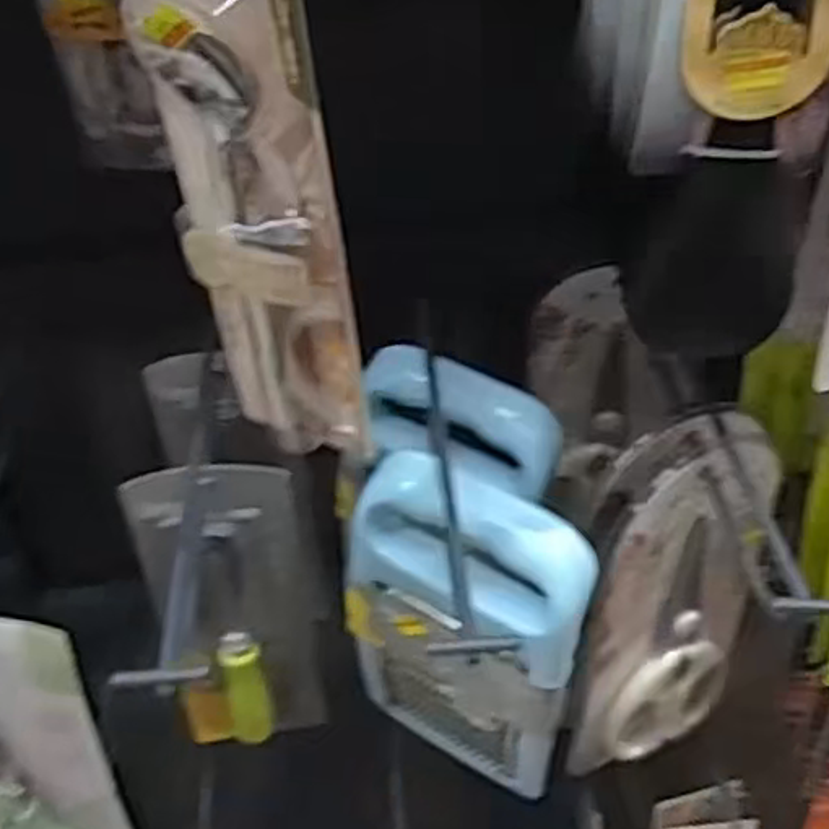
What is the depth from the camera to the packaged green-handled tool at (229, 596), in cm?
63.5
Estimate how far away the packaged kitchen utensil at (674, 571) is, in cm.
62.2
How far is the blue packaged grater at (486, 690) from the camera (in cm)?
58.7
